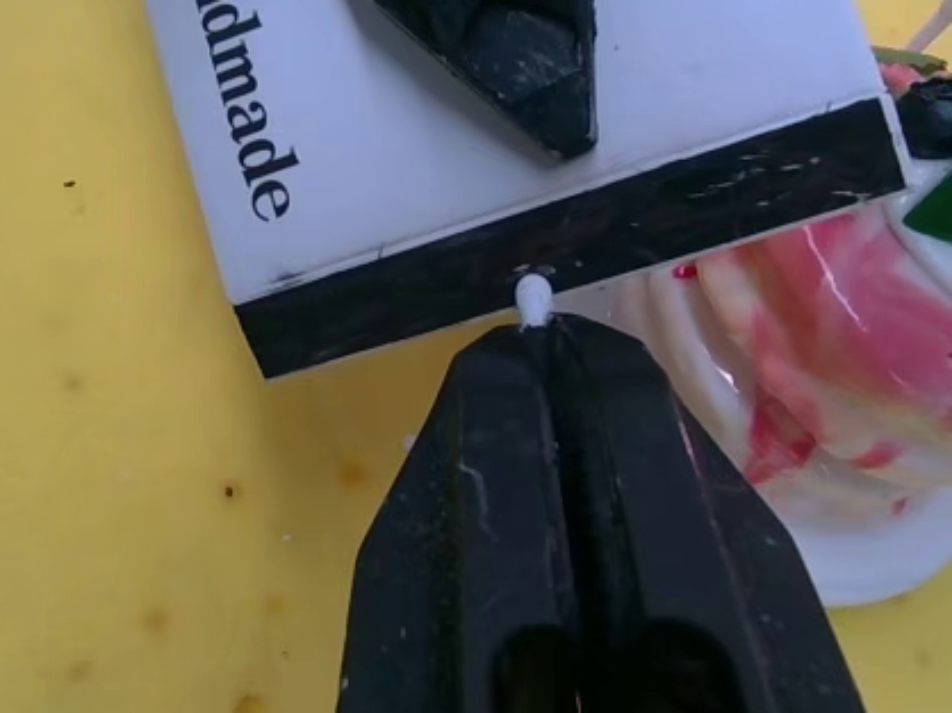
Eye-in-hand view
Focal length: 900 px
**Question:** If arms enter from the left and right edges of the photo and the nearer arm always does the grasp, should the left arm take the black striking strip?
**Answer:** no

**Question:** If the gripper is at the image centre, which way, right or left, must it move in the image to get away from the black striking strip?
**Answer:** left

